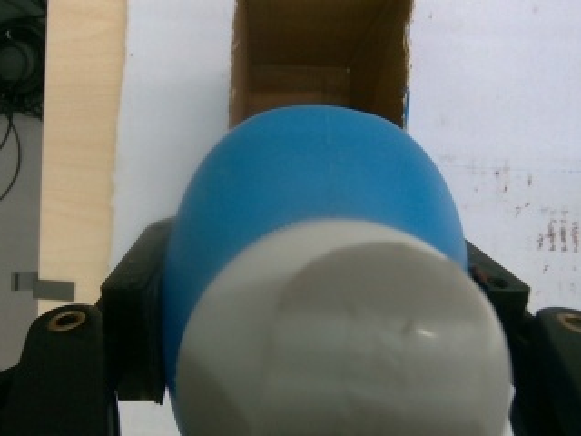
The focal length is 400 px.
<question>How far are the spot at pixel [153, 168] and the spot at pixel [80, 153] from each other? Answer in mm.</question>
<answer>~84 mm</answer>
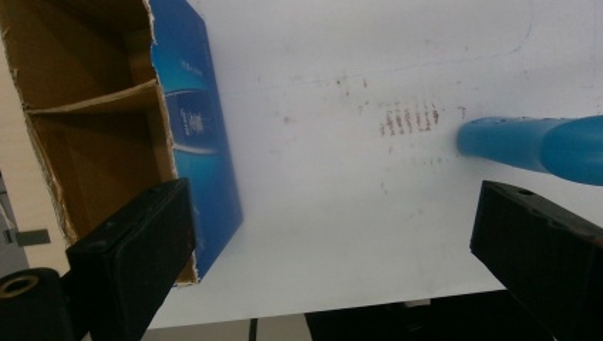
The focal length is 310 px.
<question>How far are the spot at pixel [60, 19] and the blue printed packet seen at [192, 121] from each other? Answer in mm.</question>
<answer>~142 mm</answer>
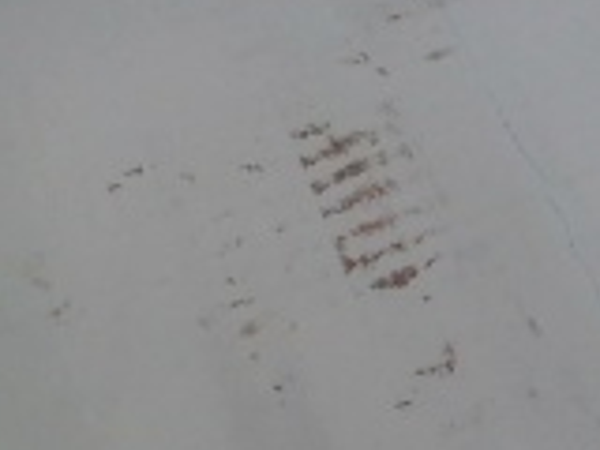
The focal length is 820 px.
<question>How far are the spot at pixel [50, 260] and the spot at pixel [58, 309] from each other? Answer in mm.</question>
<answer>~20 mm</answer>
